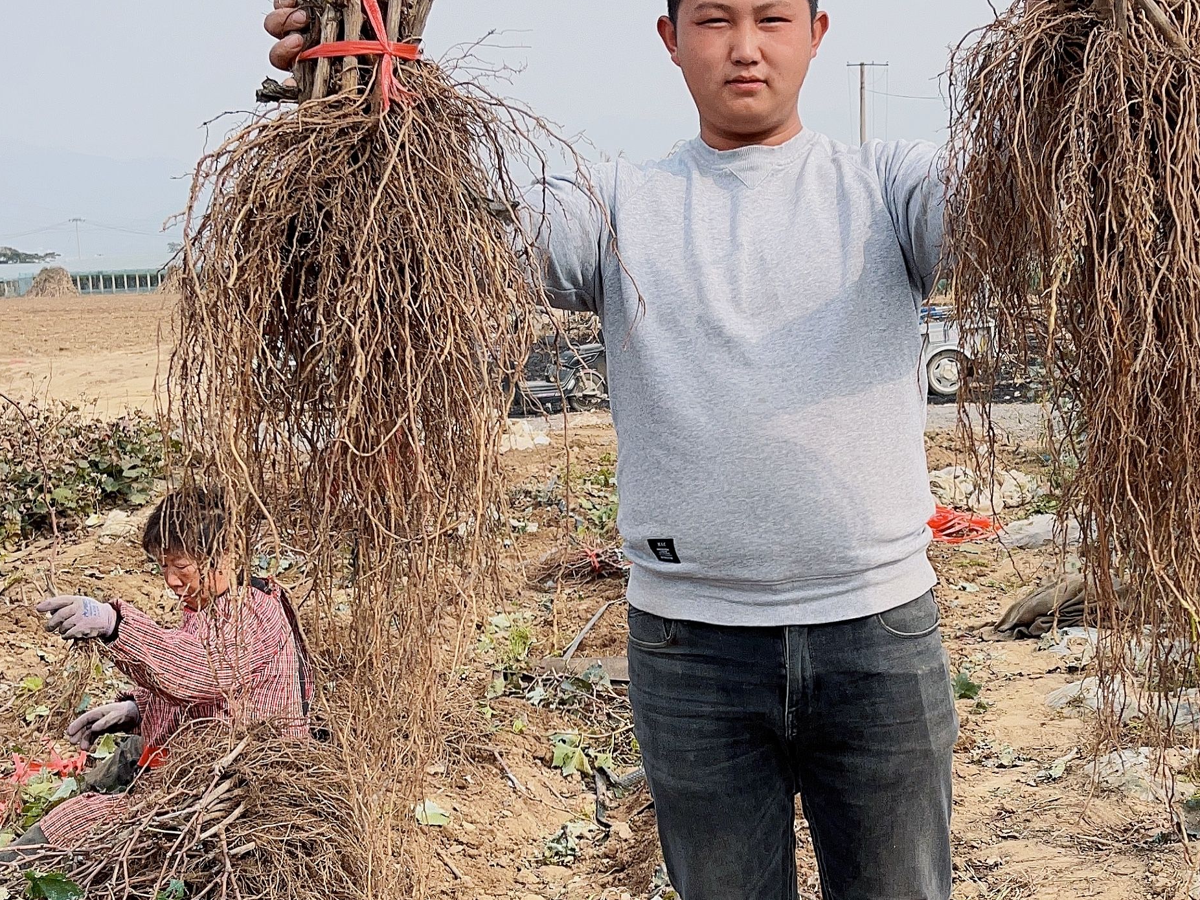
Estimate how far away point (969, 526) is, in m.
7.863
